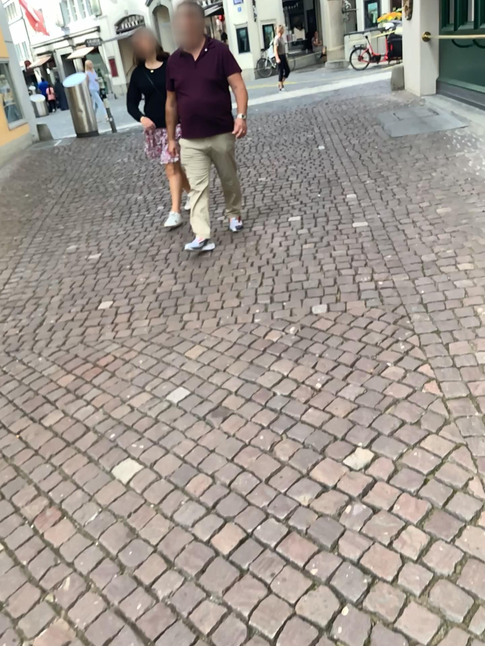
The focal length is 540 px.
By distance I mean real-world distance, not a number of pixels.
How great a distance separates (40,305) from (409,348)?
8.63 feet

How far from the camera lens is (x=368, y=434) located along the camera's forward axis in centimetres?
208

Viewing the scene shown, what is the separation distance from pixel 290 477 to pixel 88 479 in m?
0.82

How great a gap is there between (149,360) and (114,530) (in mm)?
1114

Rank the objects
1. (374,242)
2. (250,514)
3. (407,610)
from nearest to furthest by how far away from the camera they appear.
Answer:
1. (407,610)
2. (250,514)
3. (374,242)

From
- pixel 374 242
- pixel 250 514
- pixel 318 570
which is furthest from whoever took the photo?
pixel 374 242

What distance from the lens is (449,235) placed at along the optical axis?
11.8ft

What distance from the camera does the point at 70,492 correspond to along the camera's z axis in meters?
2.14

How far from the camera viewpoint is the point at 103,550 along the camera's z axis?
1854 mm

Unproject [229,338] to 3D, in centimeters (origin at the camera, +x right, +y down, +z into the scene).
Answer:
(-6, 12, 295)

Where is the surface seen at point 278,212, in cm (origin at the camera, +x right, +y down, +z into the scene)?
(31, -88, 461)

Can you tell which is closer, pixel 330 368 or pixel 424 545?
pixel 424 545

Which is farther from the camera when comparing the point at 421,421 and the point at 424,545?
the point at 421,421

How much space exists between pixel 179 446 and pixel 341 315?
46.8 inches

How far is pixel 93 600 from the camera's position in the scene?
5.57ft

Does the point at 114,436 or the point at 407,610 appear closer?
the point at 407,610

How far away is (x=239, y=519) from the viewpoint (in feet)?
6.03

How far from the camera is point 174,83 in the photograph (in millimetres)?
4211

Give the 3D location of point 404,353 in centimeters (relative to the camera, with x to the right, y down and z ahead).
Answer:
(76, 17, 252)

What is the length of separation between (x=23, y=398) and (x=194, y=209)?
2360 millimetres

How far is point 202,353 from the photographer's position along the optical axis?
9.41ft

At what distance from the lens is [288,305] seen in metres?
3.15

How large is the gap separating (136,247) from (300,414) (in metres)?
2.79
